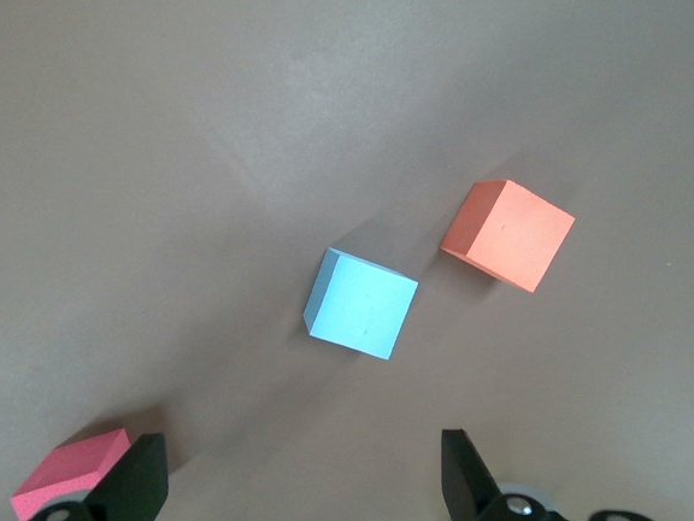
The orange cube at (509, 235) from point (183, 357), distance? Looks like 26.6 centimeters.
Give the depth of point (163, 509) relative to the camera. The depth is 38.5 centimeters.
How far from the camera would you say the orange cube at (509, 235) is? About 33.5 centimeters from the camera.
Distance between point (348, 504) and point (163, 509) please 16.0 centimeters
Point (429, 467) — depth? 41.7 centimeters.
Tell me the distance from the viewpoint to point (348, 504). 41.0 centimeters from the camera.
